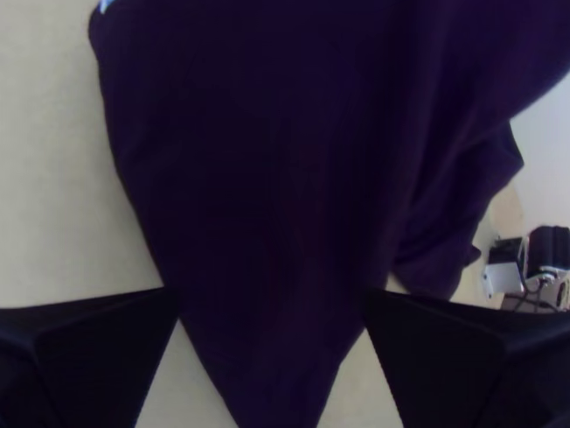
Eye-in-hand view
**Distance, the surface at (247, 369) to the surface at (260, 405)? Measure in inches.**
1.2 inches

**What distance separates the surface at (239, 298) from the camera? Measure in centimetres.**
16.2 centimetres

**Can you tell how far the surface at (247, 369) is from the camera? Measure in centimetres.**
16.4 centimetres

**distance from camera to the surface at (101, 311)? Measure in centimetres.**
5.8 centimetres

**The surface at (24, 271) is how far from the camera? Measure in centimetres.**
12.4 centimetres

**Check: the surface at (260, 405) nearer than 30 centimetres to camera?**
yep

